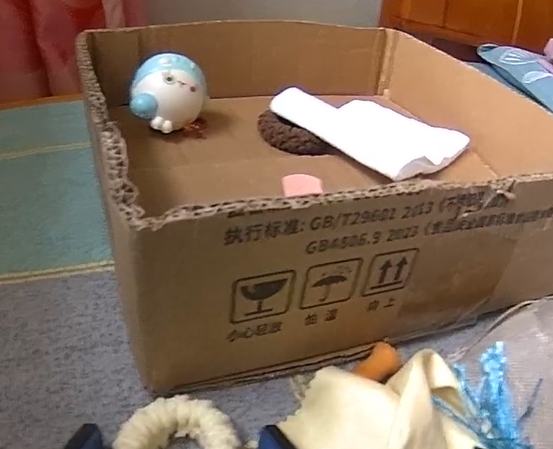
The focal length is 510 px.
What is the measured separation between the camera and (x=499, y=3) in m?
1.099

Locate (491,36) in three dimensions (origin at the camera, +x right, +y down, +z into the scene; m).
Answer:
(0.555, -0.490, 1.135)

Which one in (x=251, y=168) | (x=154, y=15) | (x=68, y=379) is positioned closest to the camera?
(x=68, y=379)

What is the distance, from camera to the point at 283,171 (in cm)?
27.3

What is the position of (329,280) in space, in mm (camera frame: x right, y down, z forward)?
(17, 18, 163)

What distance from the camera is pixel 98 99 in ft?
0.669

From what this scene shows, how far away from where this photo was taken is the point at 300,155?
29.1 cm

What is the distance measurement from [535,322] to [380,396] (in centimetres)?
8.7

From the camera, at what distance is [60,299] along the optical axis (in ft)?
0.654

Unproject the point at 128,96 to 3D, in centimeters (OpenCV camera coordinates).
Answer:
(-10.1, -9.4, 34.1)

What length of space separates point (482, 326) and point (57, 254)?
0.206 meters

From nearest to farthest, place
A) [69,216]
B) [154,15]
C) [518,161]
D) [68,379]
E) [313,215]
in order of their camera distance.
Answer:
[313,215] < [68,379] < [69,216] < [518,161] < [154,15]

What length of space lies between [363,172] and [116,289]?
15.2cm

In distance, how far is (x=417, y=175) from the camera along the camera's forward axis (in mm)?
287

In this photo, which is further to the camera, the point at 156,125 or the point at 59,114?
the point at 59,114

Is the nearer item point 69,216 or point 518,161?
point 69,216

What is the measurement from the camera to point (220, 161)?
28.1 cm

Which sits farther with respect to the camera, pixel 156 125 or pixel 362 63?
pixel 362 63

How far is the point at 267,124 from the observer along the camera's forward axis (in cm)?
30.7

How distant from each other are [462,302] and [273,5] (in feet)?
3.539

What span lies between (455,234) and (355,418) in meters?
0.074

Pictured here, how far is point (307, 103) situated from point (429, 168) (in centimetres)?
8.2

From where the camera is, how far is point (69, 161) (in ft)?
0.961
